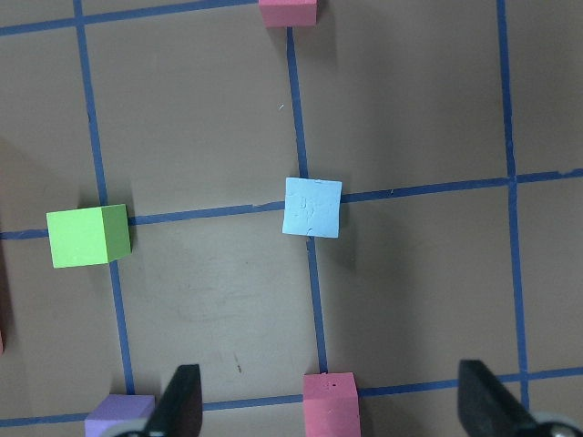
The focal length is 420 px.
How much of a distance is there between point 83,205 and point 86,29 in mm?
203

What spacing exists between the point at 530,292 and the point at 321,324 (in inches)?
9.76

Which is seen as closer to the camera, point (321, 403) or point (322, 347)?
point (321, 403)

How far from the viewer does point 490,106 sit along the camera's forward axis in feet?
1.570

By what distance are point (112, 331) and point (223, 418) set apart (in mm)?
171

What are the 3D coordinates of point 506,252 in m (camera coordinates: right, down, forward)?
(0.247, 0.038, 0.490)

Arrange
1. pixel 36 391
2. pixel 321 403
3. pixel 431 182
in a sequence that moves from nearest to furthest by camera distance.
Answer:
1. pixel 321 403
2. pixel 431 182
3. pixel 36 391

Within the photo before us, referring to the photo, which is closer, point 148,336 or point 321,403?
point 321,403

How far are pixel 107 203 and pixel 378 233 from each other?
1.055 ft

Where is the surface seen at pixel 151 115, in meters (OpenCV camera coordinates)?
(-0.165, -0.122, 0.490)

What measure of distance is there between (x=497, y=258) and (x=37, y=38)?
0.591 meters

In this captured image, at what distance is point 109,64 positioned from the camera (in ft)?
1.596

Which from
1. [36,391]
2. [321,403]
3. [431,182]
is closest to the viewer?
[321,403]

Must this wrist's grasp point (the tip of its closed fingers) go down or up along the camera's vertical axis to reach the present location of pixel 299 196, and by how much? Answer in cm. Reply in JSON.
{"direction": "up", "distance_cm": 8.2}

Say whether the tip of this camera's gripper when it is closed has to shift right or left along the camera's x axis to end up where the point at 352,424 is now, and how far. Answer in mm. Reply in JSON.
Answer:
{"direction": "right", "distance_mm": 52}

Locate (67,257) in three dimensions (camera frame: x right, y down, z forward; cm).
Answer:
(-24.0, 3.9, 44.9)

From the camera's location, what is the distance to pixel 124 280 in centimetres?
50.6

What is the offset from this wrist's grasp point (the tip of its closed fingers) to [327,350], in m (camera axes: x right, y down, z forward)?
(0.028, 0.098, 0.345)

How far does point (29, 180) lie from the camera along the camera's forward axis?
499mm

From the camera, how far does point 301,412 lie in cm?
51.2

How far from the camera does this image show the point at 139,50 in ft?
1.589

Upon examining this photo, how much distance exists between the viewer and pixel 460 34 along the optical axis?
1.555 ft

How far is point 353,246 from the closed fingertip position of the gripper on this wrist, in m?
0.341

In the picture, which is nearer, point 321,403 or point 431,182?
point 321,403

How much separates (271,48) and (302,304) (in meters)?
0.299

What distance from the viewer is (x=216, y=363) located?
511 millimetres

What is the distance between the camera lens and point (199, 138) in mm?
491
